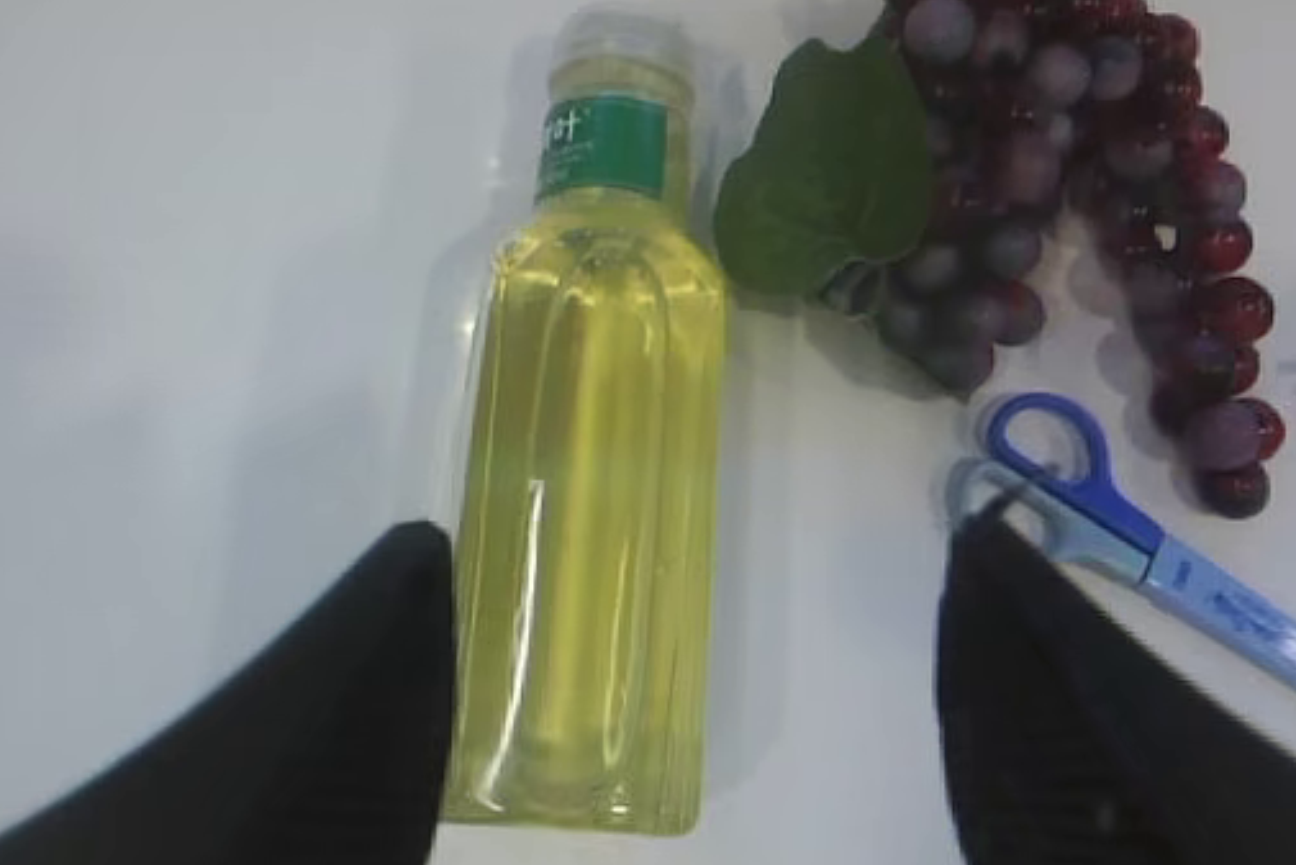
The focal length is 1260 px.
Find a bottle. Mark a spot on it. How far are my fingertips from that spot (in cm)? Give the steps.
Where the fingertips would meet: at (699, 606), depth ≈ 12.0 cm
Bottle: at (586, 532), depth ≈ 27.7 cm
Ahead = object depth - fingertip depth = 27.7 - 12.0 = 15.7 cm
Right of the fingertips ≈ -2.2 cm
Down from the fingertips ≈ 2.5 cm
Distance = √(ahead² + right² + down²) = √(15.7² + (-2.2)² + 2.5²) = 16.0 cm
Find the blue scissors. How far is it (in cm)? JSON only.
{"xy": [1094, 527], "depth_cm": 34.8}
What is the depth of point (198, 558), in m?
0.32
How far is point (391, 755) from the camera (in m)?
0.10
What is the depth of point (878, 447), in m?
0.35
